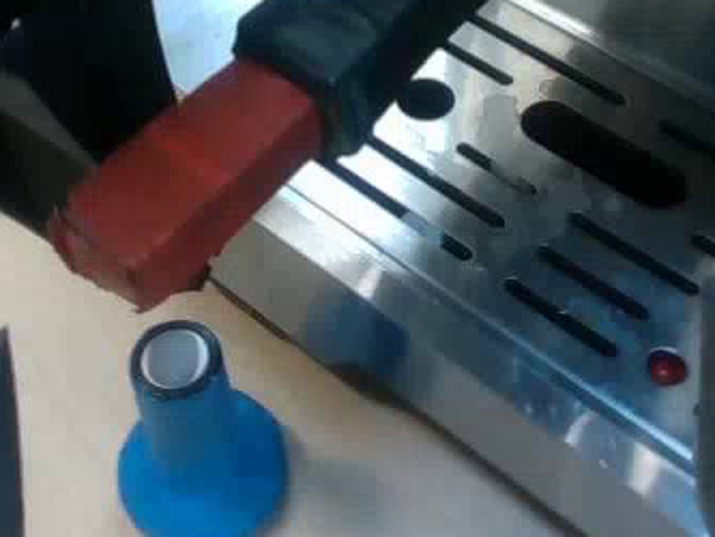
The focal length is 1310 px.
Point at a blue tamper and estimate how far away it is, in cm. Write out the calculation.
Pixel: (196, 447)
Endpoints: (125, 438), (284, 438)
Apparent size = 284 − 125 = 159 px
Real size ≈ 4.7 cm
Depth = focal length × real size ÷ apparent size = 1310 × 4.7 ÷ 159 = 38.7 cm
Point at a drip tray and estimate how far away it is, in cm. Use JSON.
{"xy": [587, 211], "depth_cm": 38.5}
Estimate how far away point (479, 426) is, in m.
0.37
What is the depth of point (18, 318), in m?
0.44
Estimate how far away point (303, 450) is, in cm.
39.9
